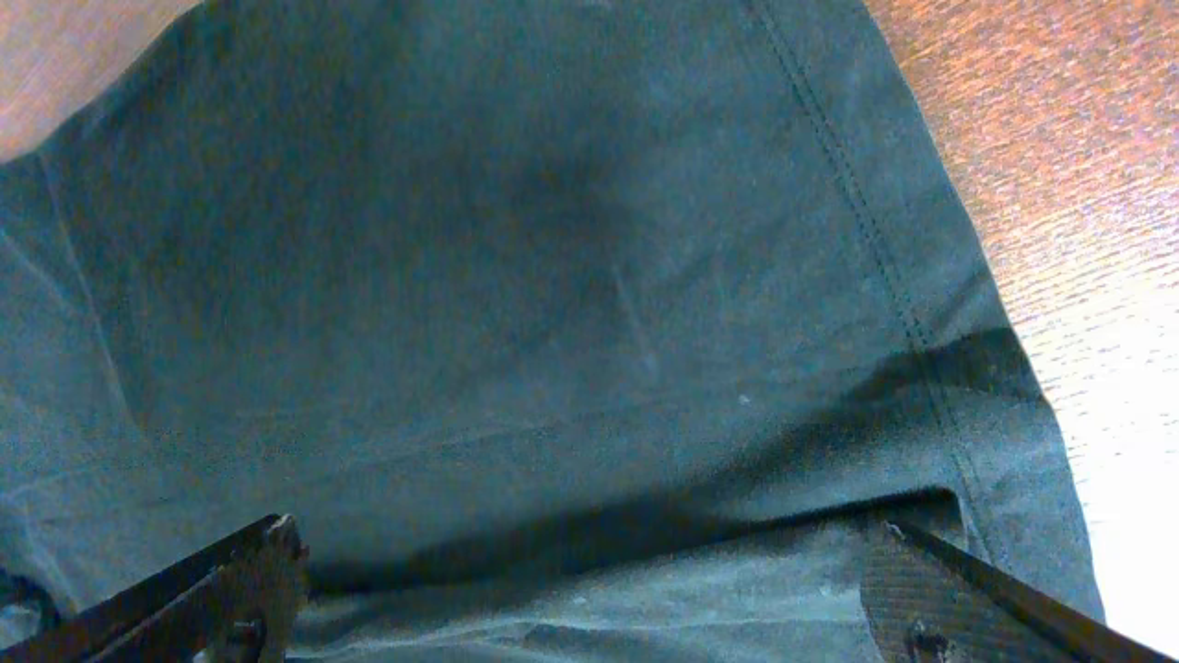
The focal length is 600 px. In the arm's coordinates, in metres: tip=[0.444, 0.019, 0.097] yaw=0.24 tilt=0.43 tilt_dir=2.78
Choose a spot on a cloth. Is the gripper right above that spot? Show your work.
Cloth: pixel (498, 282)
Going straight down, the gripper lands at: (701, 381)
Gap right in the image ≈ -0.072 m
Gap up in the image ≈ 0.028 m
Image right, in the arm's axes = (cos(yaw), sin(yaw)) = (cos(0.24), sin(0.24)) = (0.971, 0.238)
Image up, in the arm's axes = (-sin(yaw), cos(yaw)) = (-0.238, 0.971)
Move = gap right * image right + gap up * image up = -0.072 * (0.971, 0.238) + 0.028 * (-0.238, 0.971) = (-0.077, 0.010) m
Target = tip + move = (0.444, 0.019) + (-0.077, 0.010) = (0.367, 0.029) m
Length of the move = sqrt((-0.077)^2 + 0.010^2) = 0.078 m
Lined up (within 0.02 m)? 0.078 >= 0.02, so no
